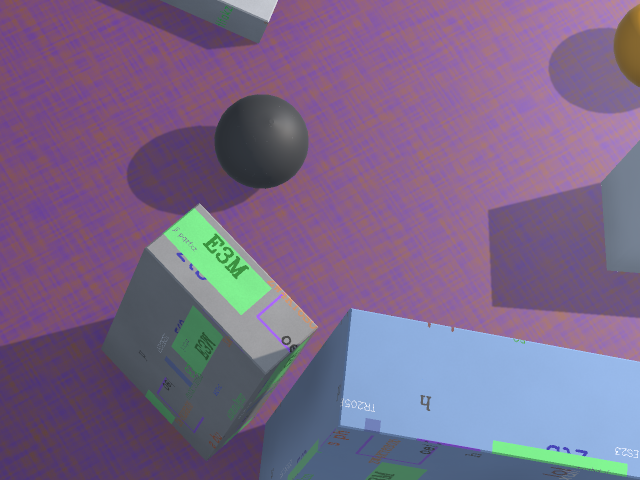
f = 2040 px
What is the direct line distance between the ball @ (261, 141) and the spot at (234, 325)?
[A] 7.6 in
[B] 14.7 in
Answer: A
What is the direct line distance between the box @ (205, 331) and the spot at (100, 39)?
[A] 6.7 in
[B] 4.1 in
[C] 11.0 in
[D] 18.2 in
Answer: C
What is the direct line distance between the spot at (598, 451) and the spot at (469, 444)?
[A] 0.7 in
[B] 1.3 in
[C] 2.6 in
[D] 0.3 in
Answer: C
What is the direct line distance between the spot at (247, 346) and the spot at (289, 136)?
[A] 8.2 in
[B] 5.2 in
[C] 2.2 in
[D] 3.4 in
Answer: A
